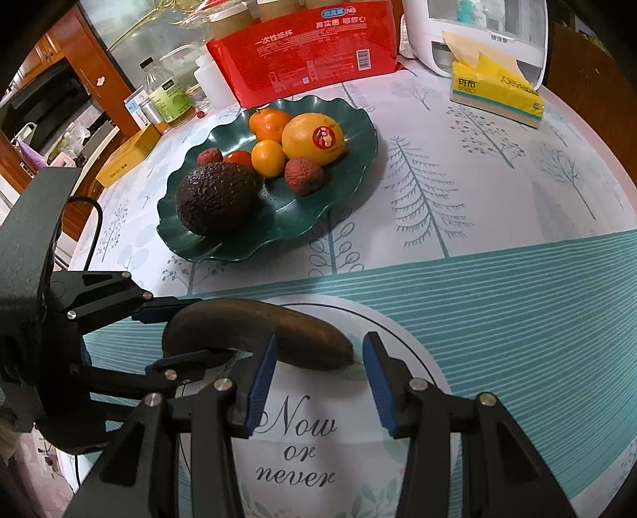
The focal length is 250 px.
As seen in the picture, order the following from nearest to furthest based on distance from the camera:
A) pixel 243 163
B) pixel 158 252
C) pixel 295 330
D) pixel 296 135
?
pixel 295 330 < pixel 296 135 < pixel 243 163 < pixel 158 252

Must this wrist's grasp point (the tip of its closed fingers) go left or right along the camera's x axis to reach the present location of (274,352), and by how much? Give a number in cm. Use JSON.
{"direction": "left", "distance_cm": 2.1}

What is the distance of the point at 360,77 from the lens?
0.303 metres

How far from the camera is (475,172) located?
0.177 metres

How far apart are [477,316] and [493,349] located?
2.5 cm

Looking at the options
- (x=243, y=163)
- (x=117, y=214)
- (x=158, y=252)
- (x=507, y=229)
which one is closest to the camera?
(x=507, y=229)

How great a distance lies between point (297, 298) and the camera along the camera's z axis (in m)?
0.166

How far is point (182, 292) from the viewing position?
0.194 metres

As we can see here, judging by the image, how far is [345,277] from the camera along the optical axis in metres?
0.164

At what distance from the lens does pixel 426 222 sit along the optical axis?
167mm

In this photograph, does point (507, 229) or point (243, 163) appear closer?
point (507, 229)

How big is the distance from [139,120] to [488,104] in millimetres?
728

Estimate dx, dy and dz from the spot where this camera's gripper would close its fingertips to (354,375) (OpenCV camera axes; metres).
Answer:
(0.020, 0.024, 0.007)

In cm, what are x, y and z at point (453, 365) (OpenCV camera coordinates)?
(8.1, 5.5, 12.3)

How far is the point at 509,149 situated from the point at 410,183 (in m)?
0.143

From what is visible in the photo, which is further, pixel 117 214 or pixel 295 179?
pixel 117 214

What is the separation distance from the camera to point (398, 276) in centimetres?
15.6

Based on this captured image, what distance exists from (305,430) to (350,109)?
11.41 inches

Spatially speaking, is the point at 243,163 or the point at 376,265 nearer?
the point at 376,265

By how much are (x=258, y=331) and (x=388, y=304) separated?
8.2cm

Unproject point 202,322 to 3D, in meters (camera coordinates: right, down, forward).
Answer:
(-0.071, 0.029, 0.134)

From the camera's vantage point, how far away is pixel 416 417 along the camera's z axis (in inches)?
2.44

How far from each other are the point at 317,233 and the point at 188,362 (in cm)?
12.9

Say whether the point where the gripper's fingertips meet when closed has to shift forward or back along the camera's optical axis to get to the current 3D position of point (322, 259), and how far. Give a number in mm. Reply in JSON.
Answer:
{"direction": "forward", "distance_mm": 45}

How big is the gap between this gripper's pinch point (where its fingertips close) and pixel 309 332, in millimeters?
13

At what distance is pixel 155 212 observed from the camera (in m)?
0.267

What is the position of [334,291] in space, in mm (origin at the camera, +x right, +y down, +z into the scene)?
(10, 11, 162)
